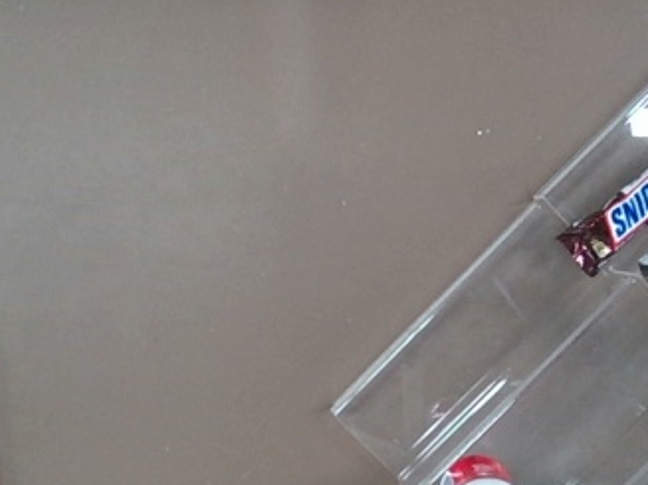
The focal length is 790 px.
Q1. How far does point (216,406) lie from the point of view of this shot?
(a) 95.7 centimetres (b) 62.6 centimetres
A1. (b)

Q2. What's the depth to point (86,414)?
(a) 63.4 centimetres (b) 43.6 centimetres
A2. (a)

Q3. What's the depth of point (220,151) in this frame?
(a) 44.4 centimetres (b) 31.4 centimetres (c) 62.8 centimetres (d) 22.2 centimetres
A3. (c)

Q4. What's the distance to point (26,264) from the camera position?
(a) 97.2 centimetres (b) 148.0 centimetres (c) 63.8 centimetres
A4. (c)

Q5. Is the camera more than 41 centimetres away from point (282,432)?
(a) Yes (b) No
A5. (a)

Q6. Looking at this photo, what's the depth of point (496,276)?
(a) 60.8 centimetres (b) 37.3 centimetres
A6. (a)

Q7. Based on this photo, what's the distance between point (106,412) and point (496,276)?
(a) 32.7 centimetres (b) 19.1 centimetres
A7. (a)

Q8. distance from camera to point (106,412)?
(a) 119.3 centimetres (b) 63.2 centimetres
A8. (b)

